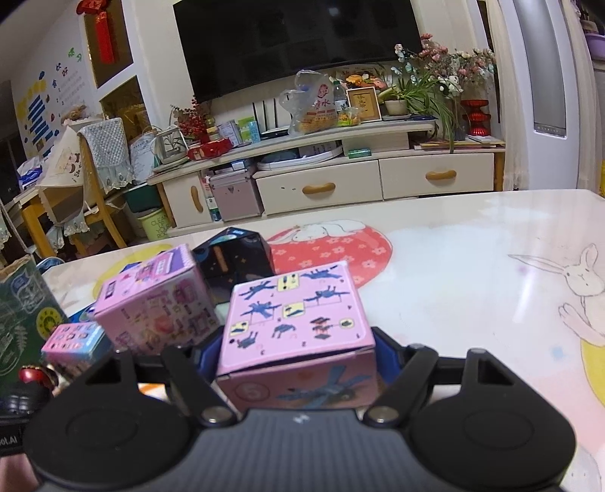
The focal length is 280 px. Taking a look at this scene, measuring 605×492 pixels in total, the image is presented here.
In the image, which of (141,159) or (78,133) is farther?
(141,159)

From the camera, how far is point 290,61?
3.434 feet

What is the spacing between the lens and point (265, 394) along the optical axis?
0.103 m

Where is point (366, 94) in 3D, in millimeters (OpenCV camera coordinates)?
(277, -725, 1011)

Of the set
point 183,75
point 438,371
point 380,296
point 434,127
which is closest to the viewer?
point 438,371

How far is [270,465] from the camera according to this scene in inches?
1.65

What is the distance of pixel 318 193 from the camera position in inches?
44.48

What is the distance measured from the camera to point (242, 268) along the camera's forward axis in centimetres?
21.0

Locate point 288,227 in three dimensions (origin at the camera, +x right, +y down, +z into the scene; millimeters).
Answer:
(-14, -43, 319)

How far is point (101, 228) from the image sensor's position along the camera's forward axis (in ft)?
5.093

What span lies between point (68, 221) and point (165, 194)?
692 mm

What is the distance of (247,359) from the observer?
9.9cm

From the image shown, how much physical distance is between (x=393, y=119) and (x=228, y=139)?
2.319ft

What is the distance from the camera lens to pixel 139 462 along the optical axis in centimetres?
3.7

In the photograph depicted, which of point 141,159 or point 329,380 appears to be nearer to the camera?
point 329,380

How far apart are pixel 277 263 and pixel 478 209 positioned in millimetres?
222

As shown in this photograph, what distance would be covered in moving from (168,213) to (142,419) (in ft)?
4.842

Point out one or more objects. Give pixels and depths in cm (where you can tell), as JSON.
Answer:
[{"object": "black box", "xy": [235, 257], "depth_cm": 20.5}, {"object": "pink cube box", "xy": [295, 314]}]
